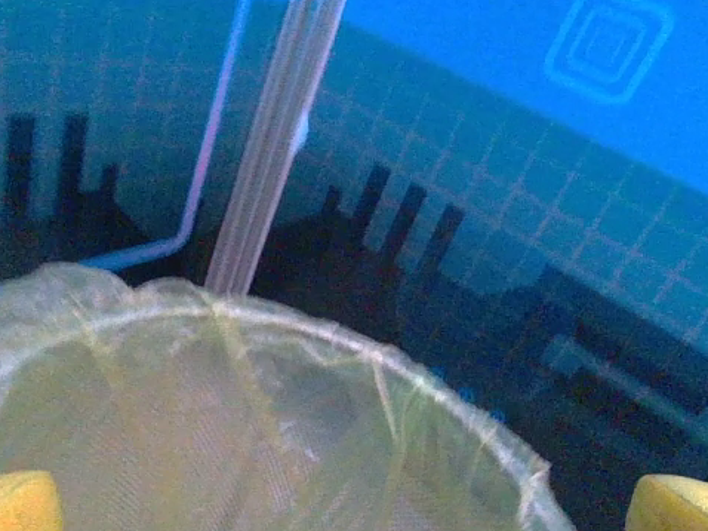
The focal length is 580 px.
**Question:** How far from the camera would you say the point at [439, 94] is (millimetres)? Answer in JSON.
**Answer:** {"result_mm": 538}

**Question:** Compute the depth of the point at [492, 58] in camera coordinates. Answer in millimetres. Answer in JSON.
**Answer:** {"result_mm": 509}

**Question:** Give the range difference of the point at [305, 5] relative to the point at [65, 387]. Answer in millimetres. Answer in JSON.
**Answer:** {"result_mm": 292}

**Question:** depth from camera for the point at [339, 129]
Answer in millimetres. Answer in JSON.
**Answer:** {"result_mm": 594}

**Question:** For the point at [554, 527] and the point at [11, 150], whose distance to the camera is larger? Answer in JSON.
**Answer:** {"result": "point at [11, 150]"}

